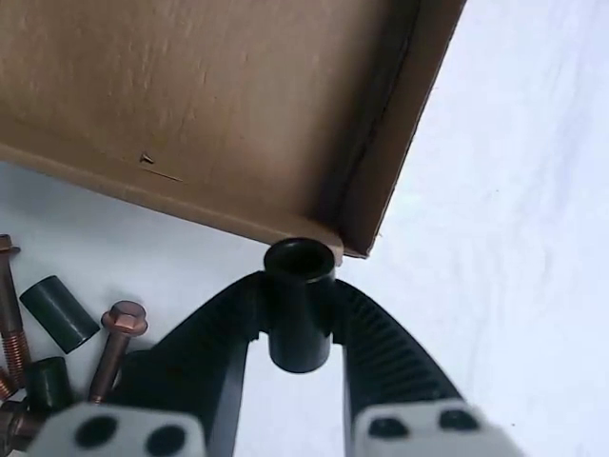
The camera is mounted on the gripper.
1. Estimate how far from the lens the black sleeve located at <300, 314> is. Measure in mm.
118
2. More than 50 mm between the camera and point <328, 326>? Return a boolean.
True
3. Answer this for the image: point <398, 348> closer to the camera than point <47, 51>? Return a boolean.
True
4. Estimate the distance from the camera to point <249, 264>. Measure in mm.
198
